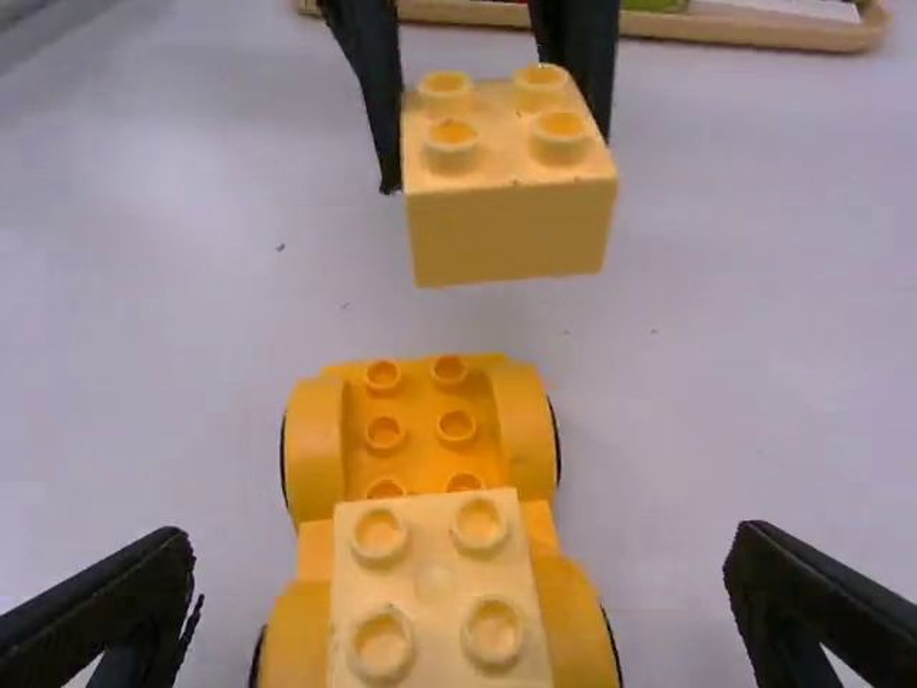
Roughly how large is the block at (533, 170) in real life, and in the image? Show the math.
Physical size ≈ 3.2 cm
Edges: (403, 182), (615, 164)
Apparent size = √((615 − 403)² + (182 − 164)²) = 213 px
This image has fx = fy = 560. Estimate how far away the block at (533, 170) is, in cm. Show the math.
Depth = focal length × physical size / apparent size = 560 × 3.2 / 213 = 8.4 cm
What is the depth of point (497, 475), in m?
0.119
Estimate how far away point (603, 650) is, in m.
0.089
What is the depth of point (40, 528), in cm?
13.2
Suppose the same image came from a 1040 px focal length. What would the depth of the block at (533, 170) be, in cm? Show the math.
Depth = focal length × physical size / apparent size = 1040 × 3.2 / 213 = 15.6 cm
